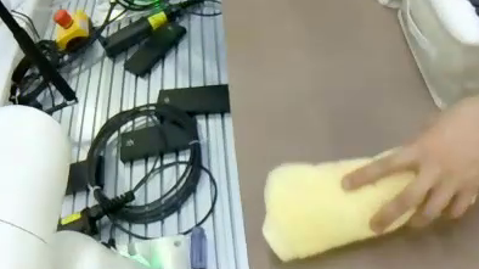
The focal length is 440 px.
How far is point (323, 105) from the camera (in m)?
0.606
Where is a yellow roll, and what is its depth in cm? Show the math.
Position in the image: (314, 217)
Opposite edges: (335, 161), (341, 245)
Apparent size = √((341 - 335)² + (245 - 161)²) = 84 px
Actual size ≈ 9.2 cm
Depth = focal length × actual size / apparent size = 440 × 9.2 / 84 = 48.2 cm
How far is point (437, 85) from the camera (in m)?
0.567
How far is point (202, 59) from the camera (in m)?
0.883
